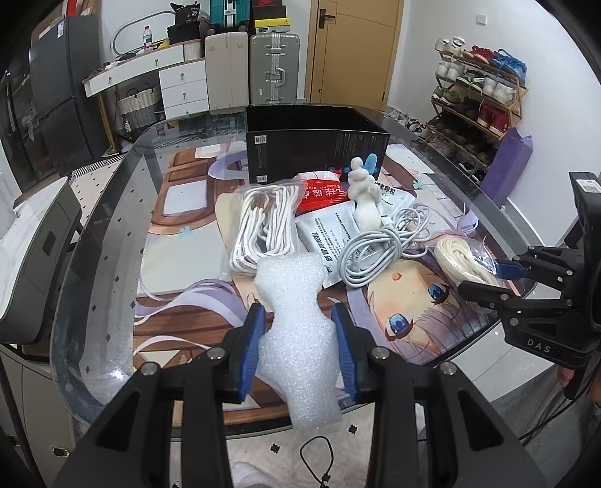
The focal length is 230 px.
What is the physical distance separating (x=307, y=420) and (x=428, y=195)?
0.327 meters

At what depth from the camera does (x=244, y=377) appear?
0.070m

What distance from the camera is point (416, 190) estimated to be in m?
0.303

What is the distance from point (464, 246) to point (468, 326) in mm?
78

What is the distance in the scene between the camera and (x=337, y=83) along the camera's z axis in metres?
1.842

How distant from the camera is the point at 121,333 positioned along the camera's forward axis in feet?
0.472

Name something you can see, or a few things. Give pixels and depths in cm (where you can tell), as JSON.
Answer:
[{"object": "bagged white cord", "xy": [265, 222]}, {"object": "small white plush toy", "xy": [363, 195], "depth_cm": 22.8}, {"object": "white foam sheet", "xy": [297, 319], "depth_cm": 10.9}, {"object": "black box", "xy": [316, 150], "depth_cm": 24.9}, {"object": "red packet", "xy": [319, 193], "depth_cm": 23.3}, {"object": "glass table", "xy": [109, 210]}]

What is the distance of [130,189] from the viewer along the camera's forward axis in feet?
0.926

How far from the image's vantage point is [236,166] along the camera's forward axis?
30.8 cm

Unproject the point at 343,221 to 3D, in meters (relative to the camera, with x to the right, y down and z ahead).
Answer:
(0.044, -0.027, 0.221)

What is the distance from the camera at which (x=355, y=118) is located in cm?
31.6

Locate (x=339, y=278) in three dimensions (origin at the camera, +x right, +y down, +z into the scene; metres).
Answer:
(0.034, 0.024, 0.189)

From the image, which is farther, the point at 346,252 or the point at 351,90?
the point at 351,90

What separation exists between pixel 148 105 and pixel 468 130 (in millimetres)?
2364

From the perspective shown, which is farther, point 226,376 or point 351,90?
point 351,90

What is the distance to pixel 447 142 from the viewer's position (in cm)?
136.4

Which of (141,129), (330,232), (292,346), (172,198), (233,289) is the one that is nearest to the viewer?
(292,346)

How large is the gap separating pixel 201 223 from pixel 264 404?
0.186 m
